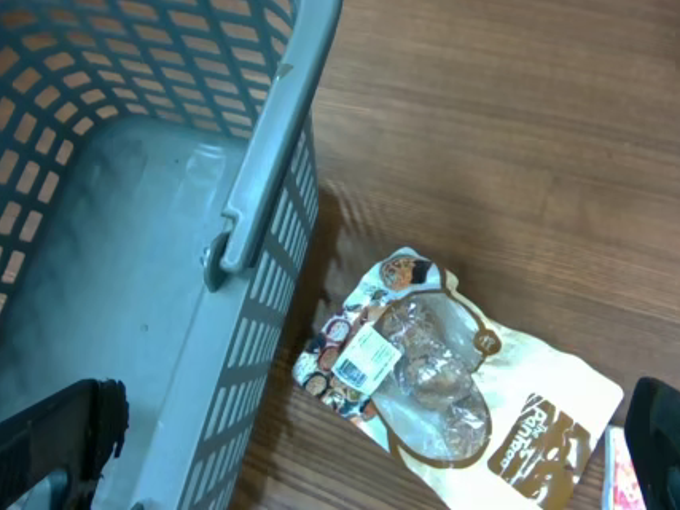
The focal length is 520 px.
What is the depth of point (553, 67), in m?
0.51
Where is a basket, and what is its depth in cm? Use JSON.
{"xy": [91, 69], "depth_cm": 41.4}
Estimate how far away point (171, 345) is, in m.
0.44
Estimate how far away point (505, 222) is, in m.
0.47
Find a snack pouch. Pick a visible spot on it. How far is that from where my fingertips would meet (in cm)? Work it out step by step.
Where the fingertips would meet: pixel (365, 407), depth: about 9.5 cm
Snack pouch: pixel (484, 407), depth: about 40.1 cm
Forward = object depth - fingertip depth = 40.1 - 9.5 = 30.6 cm
Right of the fingertips: about 9.0 cm
Down from the fingertips: about 10.8 cm
Distance = sqrt(forward^2 + right^2 + down^2) = sqrt(30.6^2 + 9.0^2 + 10.8^2) = 33.7 cm
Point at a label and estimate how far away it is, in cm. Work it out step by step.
Location: (367, 359)
Opposite edges: (347, 383), (385, 338)
Size in the image = sqrt((385 - 347)^2 + (383 - 338)^2) = 59 px
True size: about 4.8 cm
Distance = focal length * true size / size in the image = 520 * 4.8 / 59 = 42.3 cm
